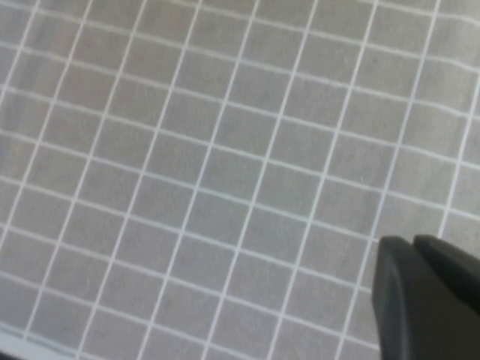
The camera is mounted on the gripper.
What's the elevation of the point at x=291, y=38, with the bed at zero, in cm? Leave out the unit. 0.0
